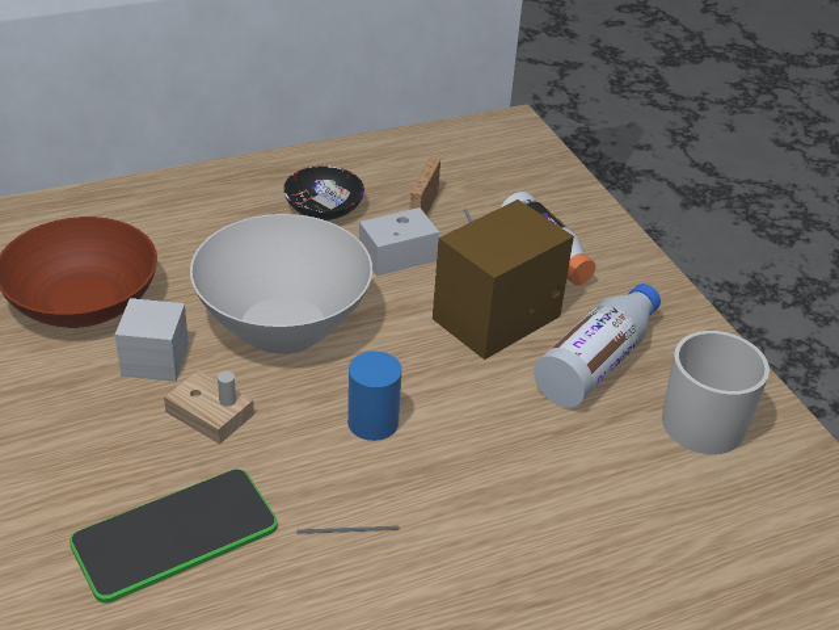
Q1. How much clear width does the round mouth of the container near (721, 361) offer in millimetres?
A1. about 72 millimetres

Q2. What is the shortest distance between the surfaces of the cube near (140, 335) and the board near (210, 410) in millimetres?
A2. about 19 millimetres

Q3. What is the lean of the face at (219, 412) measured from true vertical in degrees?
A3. about 89 degrees

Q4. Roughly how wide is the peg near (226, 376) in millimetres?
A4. about 14 millimetres

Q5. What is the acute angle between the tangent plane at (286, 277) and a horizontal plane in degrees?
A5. about 53 degrees

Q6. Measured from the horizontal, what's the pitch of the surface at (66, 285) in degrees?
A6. about 2 degrees

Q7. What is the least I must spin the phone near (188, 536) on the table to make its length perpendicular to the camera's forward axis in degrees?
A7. about 32 degrees

